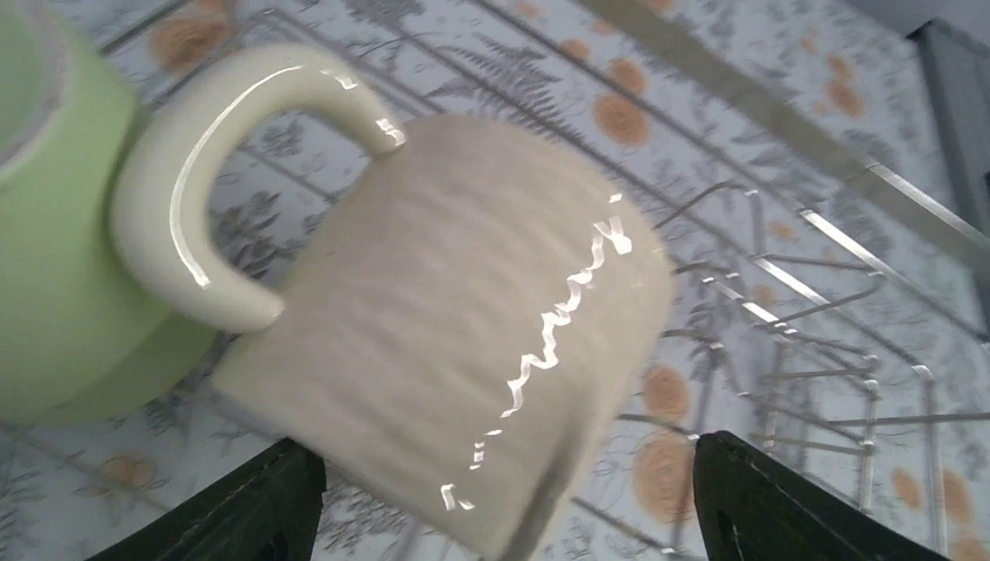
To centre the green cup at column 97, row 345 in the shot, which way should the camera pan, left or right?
Left

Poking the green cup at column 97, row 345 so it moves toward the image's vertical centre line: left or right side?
Left

